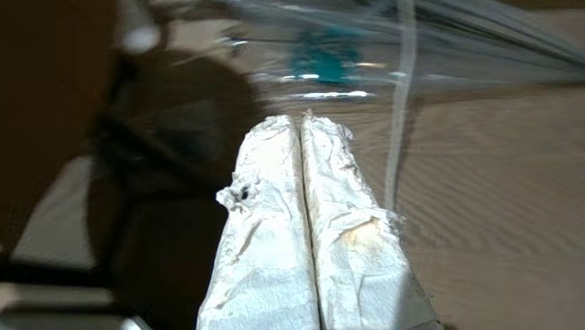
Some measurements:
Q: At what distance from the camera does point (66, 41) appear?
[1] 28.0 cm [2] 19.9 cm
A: [1]
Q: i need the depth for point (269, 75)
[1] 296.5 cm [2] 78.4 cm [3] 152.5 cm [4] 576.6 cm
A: [2]
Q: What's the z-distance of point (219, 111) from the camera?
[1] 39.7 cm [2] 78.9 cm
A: [2]
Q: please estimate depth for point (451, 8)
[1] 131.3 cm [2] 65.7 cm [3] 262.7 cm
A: [2]
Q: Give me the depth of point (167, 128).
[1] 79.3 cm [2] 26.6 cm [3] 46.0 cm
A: [1]
